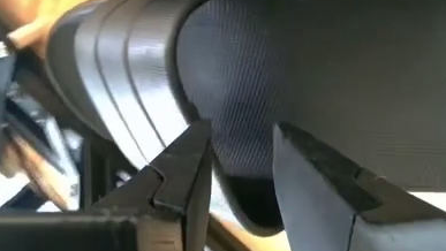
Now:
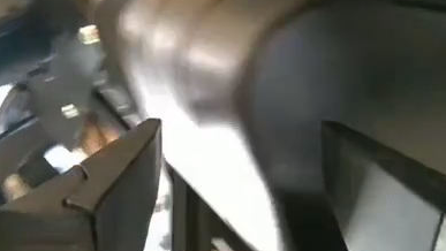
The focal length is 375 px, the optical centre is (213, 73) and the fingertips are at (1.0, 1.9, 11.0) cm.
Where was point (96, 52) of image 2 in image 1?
[9, 64]
